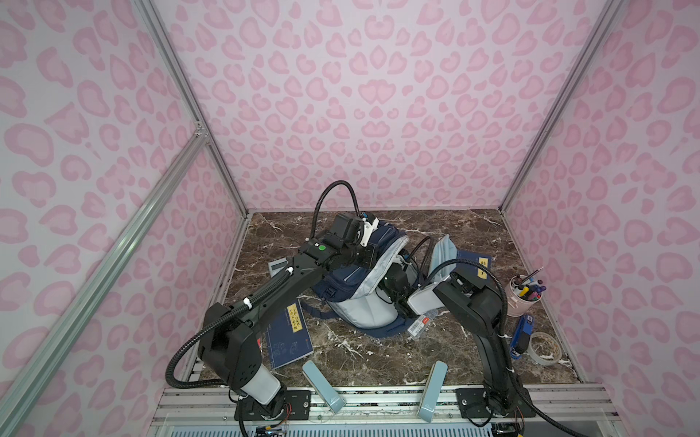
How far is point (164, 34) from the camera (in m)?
0.742
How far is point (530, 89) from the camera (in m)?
0.875
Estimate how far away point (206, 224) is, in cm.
100.5
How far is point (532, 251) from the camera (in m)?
1.099
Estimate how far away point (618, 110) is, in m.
0.727
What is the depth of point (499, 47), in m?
0.796
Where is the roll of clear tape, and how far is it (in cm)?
(545, 349), 84.4 cm
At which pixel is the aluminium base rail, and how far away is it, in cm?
(384, 403), 76.5 cm
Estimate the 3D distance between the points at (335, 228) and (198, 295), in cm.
65.0
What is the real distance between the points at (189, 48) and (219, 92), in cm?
12.9
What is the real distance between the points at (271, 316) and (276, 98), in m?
0.731
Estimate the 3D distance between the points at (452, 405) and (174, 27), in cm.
129.3
